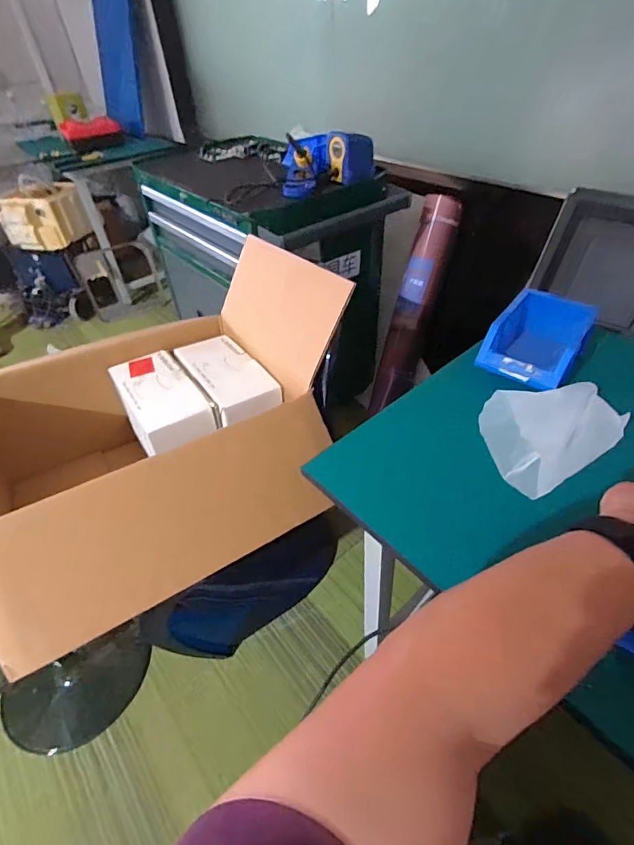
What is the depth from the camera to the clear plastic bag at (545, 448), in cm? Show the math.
Edges: (478, 417), (630, 417)
Physical span across the line of sight ≈ 19.3 cm
Span in the image = 630 − 478 = 152 px
Focal length ≈ 430 px
Depth = focal length × physical span / span in the image = 430 × 19.3 / 152 = 54.6 cm
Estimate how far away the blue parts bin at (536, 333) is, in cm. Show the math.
Edges: (556, 295), (513, 381)
Physical span across the line of sight ≈ 14.3 cm
Span in the image = √((556 − 513)² + (381 − 295)²) = 96 px
Depth = focal length × physical span / span in the image = 430 × 14.3 / 96 = 64.1 cm
